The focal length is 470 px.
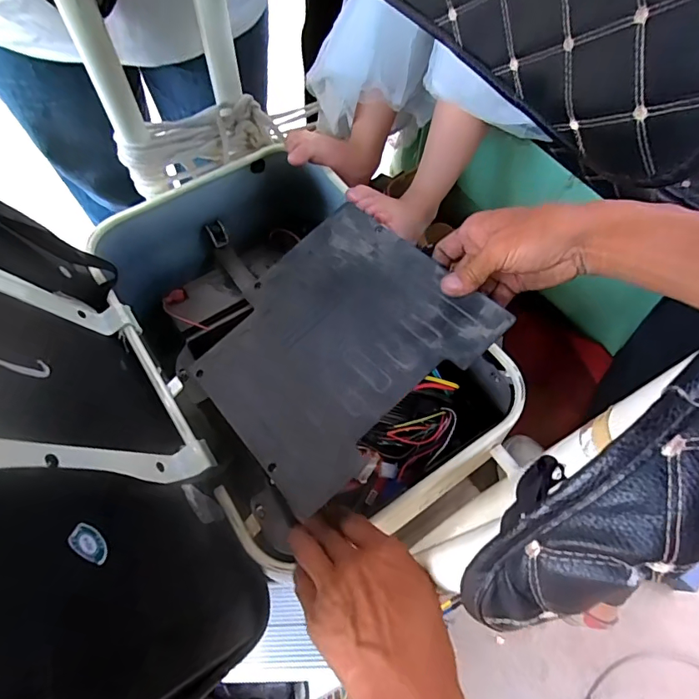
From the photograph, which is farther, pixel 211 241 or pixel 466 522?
pixel 211 241

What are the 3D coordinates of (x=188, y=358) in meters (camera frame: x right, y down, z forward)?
(-0.166, 0.009, 0.486)

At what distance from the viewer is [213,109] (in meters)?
0.572

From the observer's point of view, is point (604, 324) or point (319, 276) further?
point (604, 324)

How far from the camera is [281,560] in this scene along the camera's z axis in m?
0.402

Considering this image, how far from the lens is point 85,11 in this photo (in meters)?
0.424

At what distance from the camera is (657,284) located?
1.230 ft

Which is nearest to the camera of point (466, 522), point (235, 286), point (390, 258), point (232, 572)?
point (232, 572)

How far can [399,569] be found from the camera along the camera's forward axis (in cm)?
32.0

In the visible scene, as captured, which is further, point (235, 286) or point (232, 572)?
point (235, 286)

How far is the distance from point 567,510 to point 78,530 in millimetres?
267

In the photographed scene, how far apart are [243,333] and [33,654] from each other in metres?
0.304

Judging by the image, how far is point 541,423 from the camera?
0.785 m

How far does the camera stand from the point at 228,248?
688 millimetres

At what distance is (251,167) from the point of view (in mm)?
624

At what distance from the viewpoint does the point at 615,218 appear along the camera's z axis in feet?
1.185

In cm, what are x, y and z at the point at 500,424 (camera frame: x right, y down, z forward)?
(14.9, 7.4, 46.3)

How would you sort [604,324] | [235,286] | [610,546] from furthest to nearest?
1. [604,324]
2. [235,286]
3. [610,546]

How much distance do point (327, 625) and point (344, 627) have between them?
13mm

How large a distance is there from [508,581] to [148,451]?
31.9cm

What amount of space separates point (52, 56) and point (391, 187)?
540 mm

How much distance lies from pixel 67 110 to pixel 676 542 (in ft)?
2.412

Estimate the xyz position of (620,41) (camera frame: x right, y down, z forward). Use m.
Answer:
(0.136, -0.155, 0.236)
